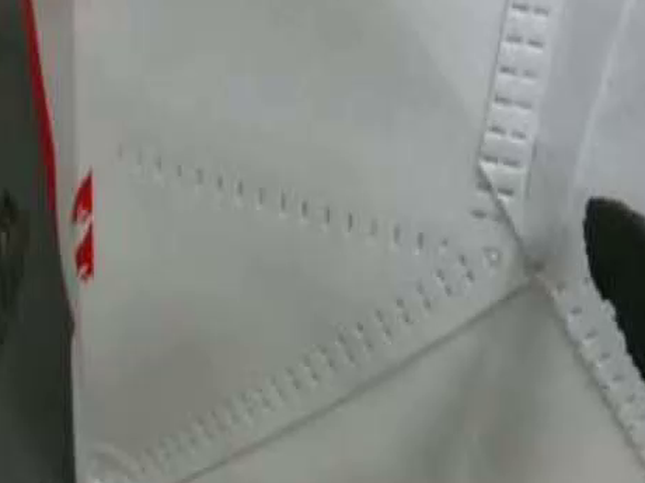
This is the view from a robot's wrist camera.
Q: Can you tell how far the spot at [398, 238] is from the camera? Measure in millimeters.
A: Along the camera's viewing axis, the spot at [398, 238] is 145 mm out.
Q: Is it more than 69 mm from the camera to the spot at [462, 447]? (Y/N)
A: Y
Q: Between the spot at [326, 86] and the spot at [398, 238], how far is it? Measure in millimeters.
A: The real-world distance between the spot at [398, 238] and the spot at [326, 86] is approximately 29 mm.
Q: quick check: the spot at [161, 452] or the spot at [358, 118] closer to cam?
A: Looking at the spot at [161, 452] and the spot at [358, 118], what sits nearer the lens is the spot at [358, 118].
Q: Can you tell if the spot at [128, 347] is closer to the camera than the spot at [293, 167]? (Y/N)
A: N
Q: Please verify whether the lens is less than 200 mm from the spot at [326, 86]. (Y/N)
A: Y
